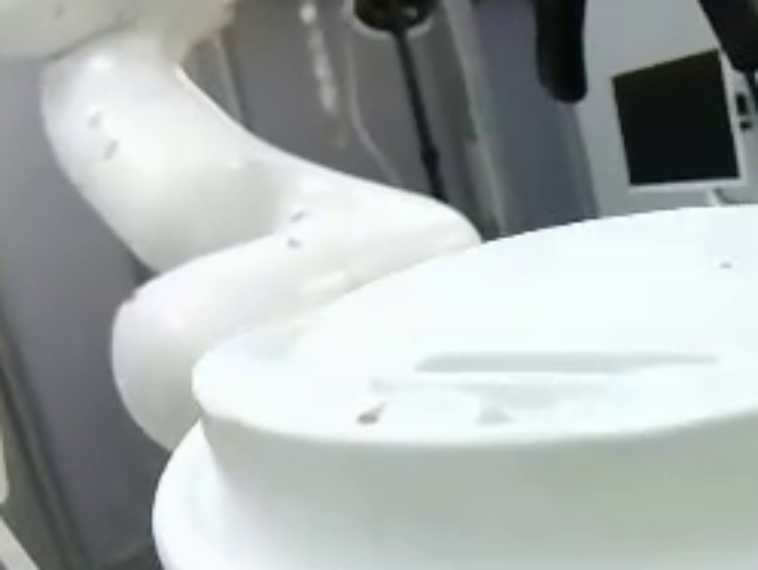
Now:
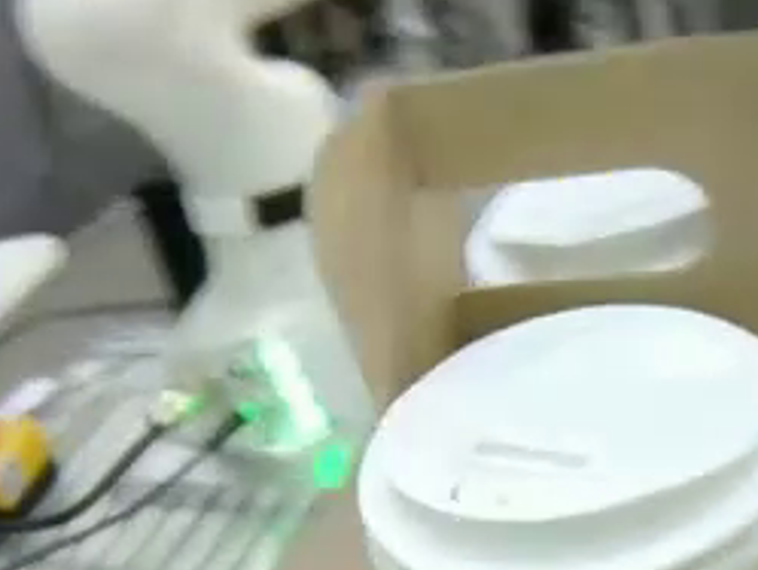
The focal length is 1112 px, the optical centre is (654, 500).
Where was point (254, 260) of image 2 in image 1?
out of view
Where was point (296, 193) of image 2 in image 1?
out of view
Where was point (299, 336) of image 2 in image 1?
out of view
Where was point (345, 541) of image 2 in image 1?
out of view
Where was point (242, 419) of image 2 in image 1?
out of view
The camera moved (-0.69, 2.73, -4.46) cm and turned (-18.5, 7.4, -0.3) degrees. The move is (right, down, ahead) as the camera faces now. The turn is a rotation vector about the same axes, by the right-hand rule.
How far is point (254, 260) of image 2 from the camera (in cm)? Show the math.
In image 1: out of view, so can't triangulate
Estimated depth ≈ 68.6 cm
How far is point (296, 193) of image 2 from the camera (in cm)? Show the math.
In image 1: out of view, so can't triangulate
Estimated depth ≈ 66.8 cm
